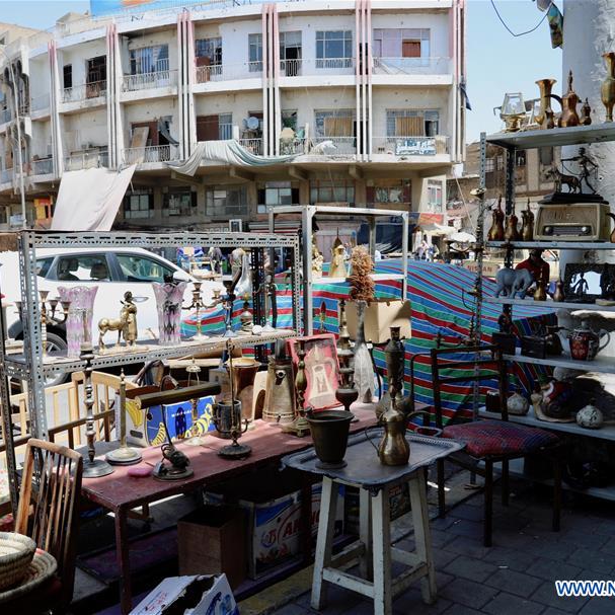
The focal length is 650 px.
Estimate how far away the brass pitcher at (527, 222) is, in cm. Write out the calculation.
Endpoints: (528, 203), (526, 241)
Actual size ≈ 26.0 cm
Size in pixels = √((528 - 526)² + (241 - 203)²) = 38 px
Depth = focal length · actual size / size in pixels = 650 · 26.0 / 38 = 444.7 cm
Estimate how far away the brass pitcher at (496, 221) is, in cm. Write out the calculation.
Endpoints: (500, 197), (499, 241)
Actual size ≈ 30.8 cm
Size in pixels = √((500 - 499)² + (241 - 197)²) = 44 px
Depth = focal length · actual size / size in pixels = 650 · 30.8 / 44 = 455.0 cm
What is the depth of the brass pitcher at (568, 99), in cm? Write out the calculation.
Endpoints: (569, 72), (571, 126)
Actual size ≈ 34.3 cm
Size in pixels = √((571 - 569)² + (126 - 72)²) = 54 px
Depth = focal length · actual size / size in pixels = 650 · 34.3 / 54 = 412.9 cm
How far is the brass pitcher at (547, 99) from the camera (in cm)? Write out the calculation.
Endpoints: (547, 78), (549, 128)
Actual size ≈ 32.4 cm
Size in pixels = √((549 - 547)² + (128 - 78)²) = 50 px
Depth = focal length · actual size / size in pixels = 650 · 32.4 / 50 = 421.2 cm
